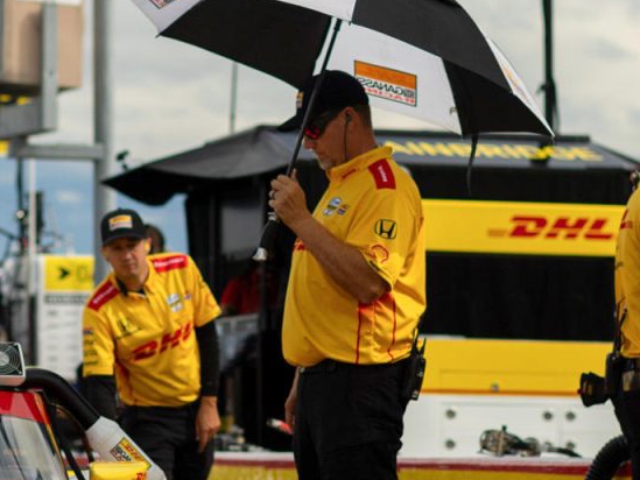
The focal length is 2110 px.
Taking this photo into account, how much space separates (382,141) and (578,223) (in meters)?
1.48

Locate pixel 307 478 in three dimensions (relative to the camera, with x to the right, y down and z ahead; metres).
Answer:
(-0.04, 0.80, 7.11)

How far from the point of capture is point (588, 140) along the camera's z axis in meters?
15.4

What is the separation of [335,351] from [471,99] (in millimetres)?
1157

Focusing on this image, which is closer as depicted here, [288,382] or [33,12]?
[288,382]

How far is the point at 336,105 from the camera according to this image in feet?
23.2

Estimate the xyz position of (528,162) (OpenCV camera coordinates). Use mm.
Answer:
(1405, -521, 14402)

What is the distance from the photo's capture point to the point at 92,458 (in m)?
6.90

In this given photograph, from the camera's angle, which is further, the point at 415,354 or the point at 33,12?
the point at 33,12

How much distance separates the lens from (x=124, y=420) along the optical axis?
9961 millimetres

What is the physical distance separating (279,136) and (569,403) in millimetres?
2817

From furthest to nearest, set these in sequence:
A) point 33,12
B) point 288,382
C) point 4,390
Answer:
point 33,12
point 288,382
point 4,390

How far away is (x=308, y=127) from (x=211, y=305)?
123 inches

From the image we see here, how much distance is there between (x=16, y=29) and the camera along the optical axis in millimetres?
17219

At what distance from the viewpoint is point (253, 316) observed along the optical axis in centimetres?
1452

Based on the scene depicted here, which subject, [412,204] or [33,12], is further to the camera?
[33,12]

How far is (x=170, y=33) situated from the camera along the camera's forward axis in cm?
776

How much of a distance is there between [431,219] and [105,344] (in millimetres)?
4639

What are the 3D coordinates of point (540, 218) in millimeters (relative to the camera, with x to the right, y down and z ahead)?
(1480, -143, 14350)

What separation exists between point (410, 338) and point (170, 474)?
10.9 feet

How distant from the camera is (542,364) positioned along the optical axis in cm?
1363

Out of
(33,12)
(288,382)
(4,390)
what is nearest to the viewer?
(4,390)

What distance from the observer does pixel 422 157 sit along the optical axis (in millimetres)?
14460
